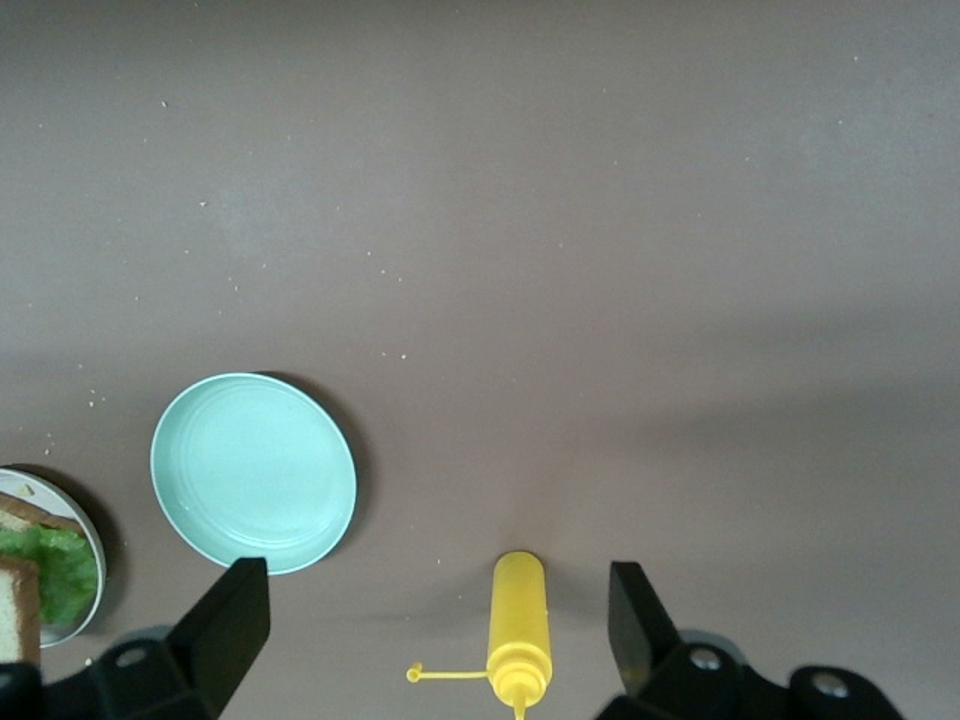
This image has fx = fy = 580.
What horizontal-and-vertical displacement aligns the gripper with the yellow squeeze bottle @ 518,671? Right: 3.7 centimetres; down: 18.5 centimetres.
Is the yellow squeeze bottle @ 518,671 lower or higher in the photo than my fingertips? Lower.
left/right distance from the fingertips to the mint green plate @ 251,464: Left: 20.9 centimetres.
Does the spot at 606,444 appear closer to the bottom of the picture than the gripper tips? No.
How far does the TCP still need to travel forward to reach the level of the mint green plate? 38.6 centimetres.
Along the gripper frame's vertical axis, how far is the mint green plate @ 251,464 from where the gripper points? Down: 8.3 centimetres.
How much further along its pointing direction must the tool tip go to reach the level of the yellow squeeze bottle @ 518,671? 22.3 centimetres.
